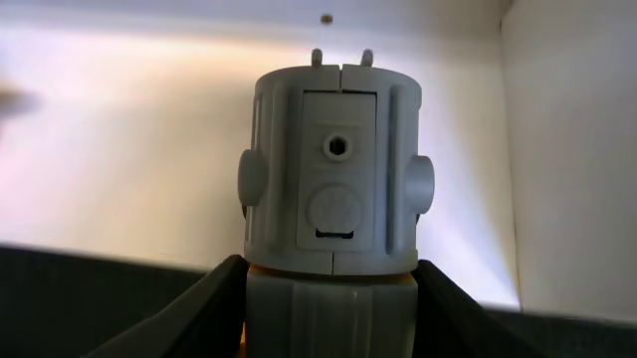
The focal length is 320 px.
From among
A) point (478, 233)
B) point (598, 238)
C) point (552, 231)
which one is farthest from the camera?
point (478, 233)

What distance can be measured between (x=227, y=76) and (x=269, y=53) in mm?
30

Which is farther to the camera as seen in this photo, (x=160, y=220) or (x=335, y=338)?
(x=160, y=220)

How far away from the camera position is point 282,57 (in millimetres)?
200

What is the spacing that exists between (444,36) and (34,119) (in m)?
0.254

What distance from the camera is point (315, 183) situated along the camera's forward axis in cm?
7.4

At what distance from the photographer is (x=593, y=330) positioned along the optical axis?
149 millimetres

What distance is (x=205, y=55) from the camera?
20.1 centimetres

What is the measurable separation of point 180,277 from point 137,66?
133 millimetres

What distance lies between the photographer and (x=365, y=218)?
0.238ft

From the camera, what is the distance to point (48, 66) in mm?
201

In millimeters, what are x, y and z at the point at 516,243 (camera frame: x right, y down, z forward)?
(103, 32, 161)

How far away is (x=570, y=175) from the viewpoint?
0.426 ft

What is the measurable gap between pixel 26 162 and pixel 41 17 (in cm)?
10.7

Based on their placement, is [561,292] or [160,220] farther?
[160,220]

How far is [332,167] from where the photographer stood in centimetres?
7.4

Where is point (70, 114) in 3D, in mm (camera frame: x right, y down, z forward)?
(-143, -38, 189)

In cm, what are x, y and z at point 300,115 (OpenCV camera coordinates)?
(-0.3, -1.5, 7.6)

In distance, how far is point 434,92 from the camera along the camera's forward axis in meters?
0.190

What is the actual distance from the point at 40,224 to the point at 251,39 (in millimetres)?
158

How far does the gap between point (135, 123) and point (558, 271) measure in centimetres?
22.2

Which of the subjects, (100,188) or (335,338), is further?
(100,188)

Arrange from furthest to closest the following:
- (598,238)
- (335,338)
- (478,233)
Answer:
1. (478,233)
2. (598,238)
3. (335,338)
